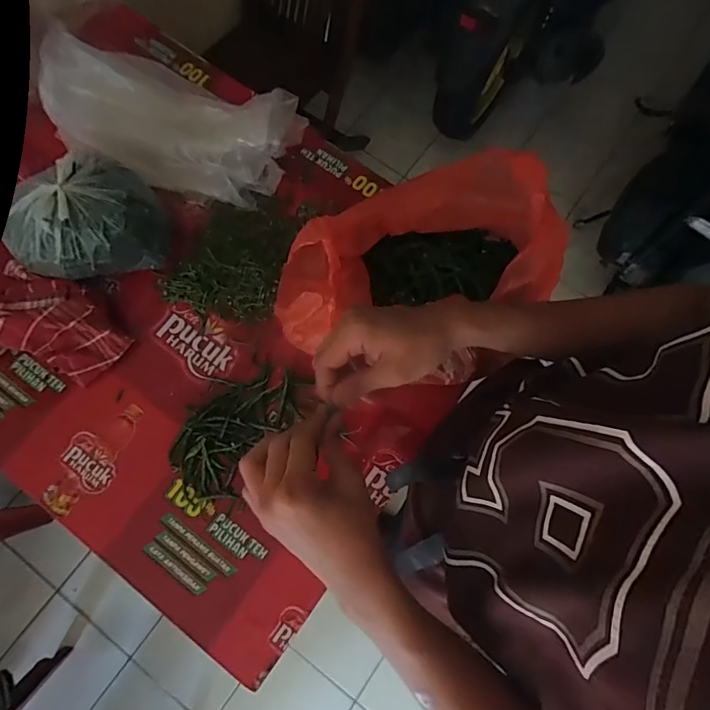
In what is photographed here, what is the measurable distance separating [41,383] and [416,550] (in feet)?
2.245

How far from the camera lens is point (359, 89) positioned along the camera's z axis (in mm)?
1740

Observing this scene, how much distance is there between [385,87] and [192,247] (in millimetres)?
1288

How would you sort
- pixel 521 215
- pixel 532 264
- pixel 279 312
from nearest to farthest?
pixel 279 312, pixel 532 264, pixel 521 215

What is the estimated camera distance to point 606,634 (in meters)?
0.209

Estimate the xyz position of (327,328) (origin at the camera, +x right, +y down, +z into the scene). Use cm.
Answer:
(-3.5, -3.3, 55.7)

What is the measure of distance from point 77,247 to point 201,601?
571mm

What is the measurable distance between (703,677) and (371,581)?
20.9 cm

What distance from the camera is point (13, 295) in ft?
2.468

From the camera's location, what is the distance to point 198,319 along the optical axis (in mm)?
788

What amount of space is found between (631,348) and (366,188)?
0.629m

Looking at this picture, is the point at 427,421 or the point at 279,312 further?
the point at 427,421

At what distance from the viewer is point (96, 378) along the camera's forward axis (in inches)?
29.64

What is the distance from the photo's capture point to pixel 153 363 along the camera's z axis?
0.763m

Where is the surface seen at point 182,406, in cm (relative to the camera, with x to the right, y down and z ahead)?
(-28.9, 8.7, 74.9)

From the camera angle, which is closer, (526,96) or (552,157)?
(526,96)

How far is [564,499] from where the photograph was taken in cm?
27.9

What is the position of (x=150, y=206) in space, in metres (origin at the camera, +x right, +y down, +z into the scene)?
(-0.337, -0.246, 0.738)

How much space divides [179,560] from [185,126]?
75.3cm

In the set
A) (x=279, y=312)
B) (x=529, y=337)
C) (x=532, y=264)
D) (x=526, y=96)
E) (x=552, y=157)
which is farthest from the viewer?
(x=552, y=157)

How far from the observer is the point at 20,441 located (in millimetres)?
736

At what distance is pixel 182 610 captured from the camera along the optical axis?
2.187 ft

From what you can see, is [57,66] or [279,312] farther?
[57,66]
